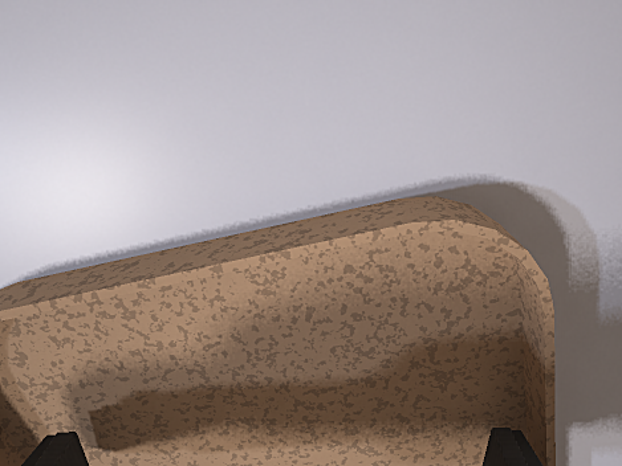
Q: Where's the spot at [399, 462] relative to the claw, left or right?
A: right
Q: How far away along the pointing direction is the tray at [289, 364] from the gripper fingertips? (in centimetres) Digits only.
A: 0.8
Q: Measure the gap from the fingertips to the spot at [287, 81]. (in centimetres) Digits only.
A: 9.0
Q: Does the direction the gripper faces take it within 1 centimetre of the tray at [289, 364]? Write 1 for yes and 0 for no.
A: 0
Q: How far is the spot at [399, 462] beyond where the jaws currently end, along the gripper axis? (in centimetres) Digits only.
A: 0.7
